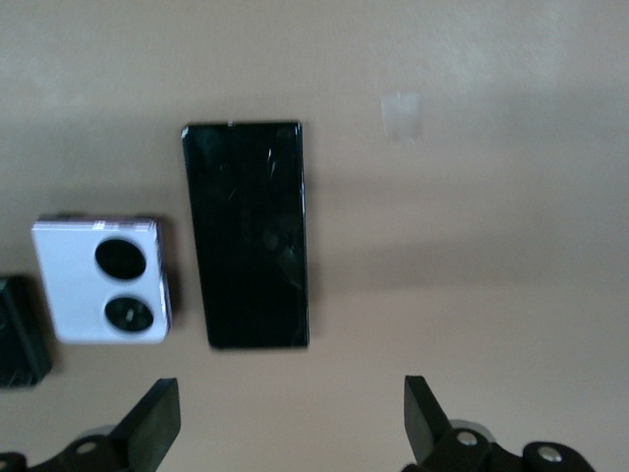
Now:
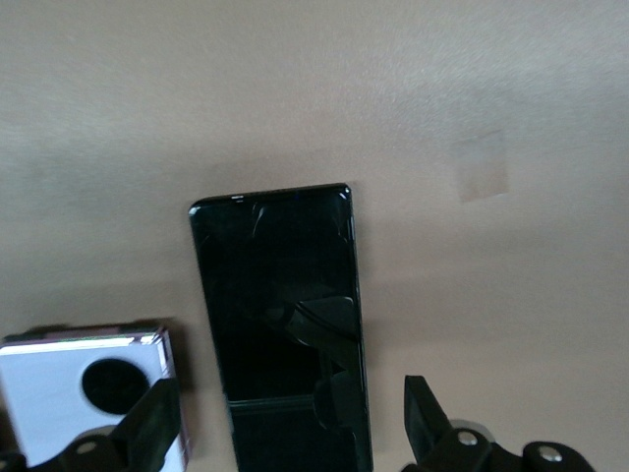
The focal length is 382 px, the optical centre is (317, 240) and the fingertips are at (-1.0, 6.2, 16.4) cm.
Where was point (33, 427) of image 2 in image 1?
[59, 285]
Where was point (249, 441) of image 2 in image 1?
[216, 312]
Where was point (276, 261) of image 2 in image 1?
[244, 175]
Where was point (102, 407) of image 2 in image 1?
[111, 274]
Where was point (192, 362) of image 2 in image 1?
[176, 247]
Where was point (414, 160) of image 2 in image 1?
[351, 107]
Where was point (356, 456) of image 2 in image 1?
[295, 326]
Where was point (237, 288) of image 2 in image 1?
[214, 192]
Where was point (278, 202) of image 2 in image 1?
[248, 130]
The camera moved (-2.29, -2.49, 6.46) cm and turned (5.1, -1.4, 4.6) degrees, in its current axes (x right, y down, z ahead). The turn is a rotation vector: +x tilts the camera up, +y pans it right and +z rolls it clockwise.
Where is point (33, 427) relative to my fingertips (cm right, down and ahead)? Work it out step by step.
Same point in image 1: (59, 285)
Lens distortion: small
Corrected for the turn = (59, 285) rotated by (-5.1, 1.4, -4.6) degrees = (74, 339)
Shift in y = 339 − 427 = -88 px
Pixels from centre = 339 − 240 = 99 px
Depth = (focal length × move down − pixels from centre × move ahead) / shift = (382 × (-2.49) − 99 × 6.46) / (-88) = (-951.18 − 639.54) / (-88) = -1590.72 / (-88) = 18.1 cm
Right of the camera = (x − centre x) × depth / focal length = (33 − 317) × 18.1 / 382 = -13.5 cm
Down from the camera = (y − centre y) × depth / focal length = (427 − 240) × 18.1 / 382 = 8.9 cm
Offset = (right, down, depth) − fingertips = (-13.5, 8.9, 18.1) − (-1.0, 6.2, 16.4) = (-12.5, 2.7, 1.7) cm
Between the fingers? no
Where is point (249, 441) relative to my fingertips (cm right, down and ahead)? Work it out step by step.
Same point in image 1: (216, 312)
Lens distortion: small
Corrected for the turn = (216, 312) rotated by (-5.1, 1.4, -4.6) degrees = (231, 355)
Shift in y = 355 − 441 = -86 px
Pixels from centre = 355 − 240 = 115 px
Depth = (focal length × move down − pixels from centre × move ahead) / shift = (382 × (-2.49) − 115 × 6.46) / (-86) = (-951.18 − 742.9) / (-86) = -1694.08 / (-86) = 19.7 cm
Right of the camera = (x − centre x) × depth / focal length = (249 − 317) × 19.7 / 382 = -3.5 cm
Down from the camera = (y − centre y) × depth / focal length = (441 − 240) × 19.7 / 382 = 10.4 cm
Offset = (right, down, depth) − fingertips = (-3.5, 10.4, 19.7) − (-1.0, 6.2, 16.4) = (-2.5, 4.2, 3.3) cm
Between the fingers? no
